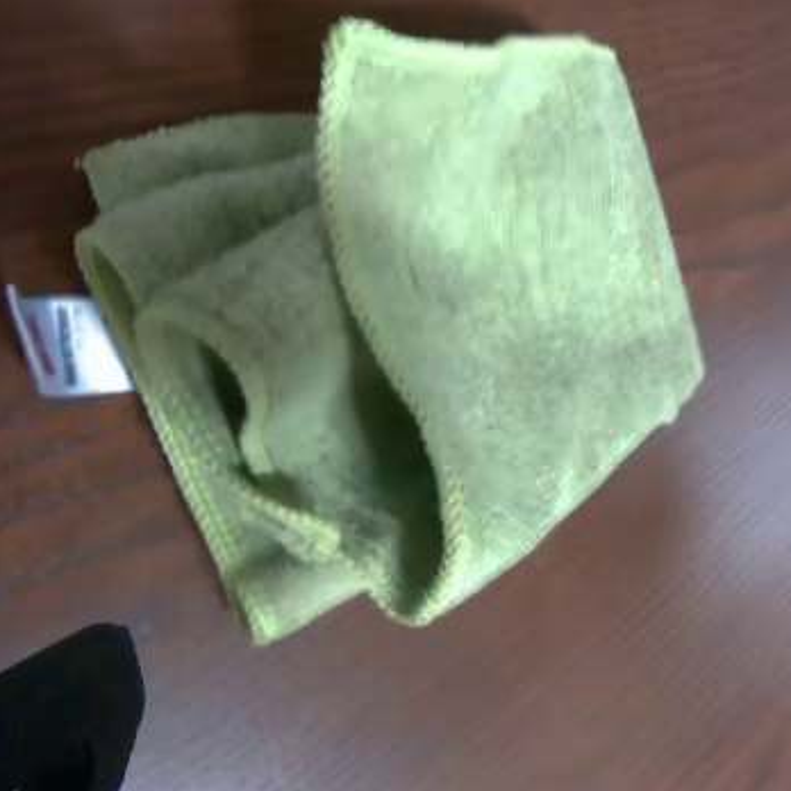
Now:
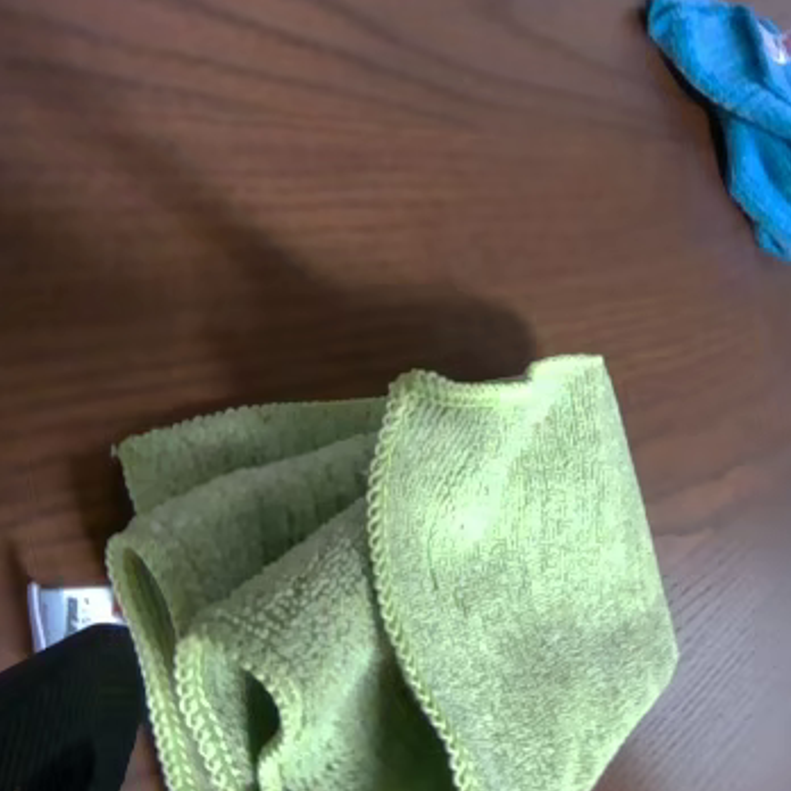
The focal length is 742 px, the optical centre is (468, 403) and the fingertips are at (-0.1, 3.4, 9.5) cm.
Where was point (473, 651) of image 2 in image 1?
[462, 349]
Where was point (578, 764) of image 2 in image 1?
[581, 461]
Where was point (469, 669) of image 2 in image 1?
[457, 365]
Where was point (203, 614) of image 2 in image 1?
[158, 293]
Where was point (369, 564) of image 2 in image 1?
[329, 247]
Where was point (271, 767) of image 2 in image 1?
[256, 446]
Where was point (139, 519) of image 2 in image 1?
[101, 218]
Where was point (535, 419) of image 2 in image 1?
[522, 106]
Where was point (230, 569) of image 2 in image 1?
[196, 262]
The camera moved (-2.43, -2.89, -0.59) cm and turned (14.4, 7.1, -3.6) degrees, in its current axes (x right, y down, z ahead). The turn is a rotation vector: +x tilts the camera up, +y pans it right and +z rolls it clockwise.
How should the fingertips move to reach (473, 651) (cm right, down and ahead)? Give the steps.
In image 1: (462, 349)
Lens distortion: small
Without the rotation = (462, 349) rotated by (-14.4, -7.1, 3.6) degrees = (366, 534)
Disparity in y = 534 - 651 = -117 px
Pixels from centre = 534 - 403 = 131 px
Depth = (focal length * move down - pixels from centre * move ahead) / disparity = (742 * (-2.89) - 131 * (-0.59)) / (-117) = (-2144.38 - (-77.29)) / (-117) = -2067.09 / (-117) = 17.7 cm
Right of the camera = (x - centre x) * depth / focal length = (473 - 468) * 17.7 / 742 = 0.1 cm
Down from the camera = (y - centre y) * depth / focal length = (651 - 403) * 17.7 / 742 = 5.9 cm
Offset = (right, down, depth) - fingertips = (0.1, 5.9, 17.7) - (-0.1, 3.4, 9.5) = (0.2, 2.5, 8.2) cm
Between the fingers? no
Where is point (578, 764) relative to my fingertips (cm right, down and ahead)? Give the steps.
In image 1: (581, 461)
Lens distortion: small
Without the rotation = (581, 461) rotated by (-14.4, -7.1, 3.6) degrees = (481, 659)
Disparity in y = 659 - 764 = -105 px
Pixels from centre = 659 - 403 = 256 px
Depth = (focal length * move down - pixels from centre * move ahead) / disparity = (742 * (-2.89) - 256 * (-0.59)) / (-105) = (-2144.38 - (-151.04)) / (-105) = -1993.34 / (-105) = 19.0 cm
Right of the camera = (x - centre x) * depth / focal length = (578 - 468) * 19.0 / 742 = 2.8 cm
Down from the camera = (y - centre y) * depth / focal length = (764 - 403) * 19.0 / 742 = 9.2 cm
Offset = (right, down, depth) - fingertips = (2.8, 9.2, 19.0) - (-0.1, 3.4, 9.5) = (2.9, 5.8, 9.5) cm
Between the fingers? no
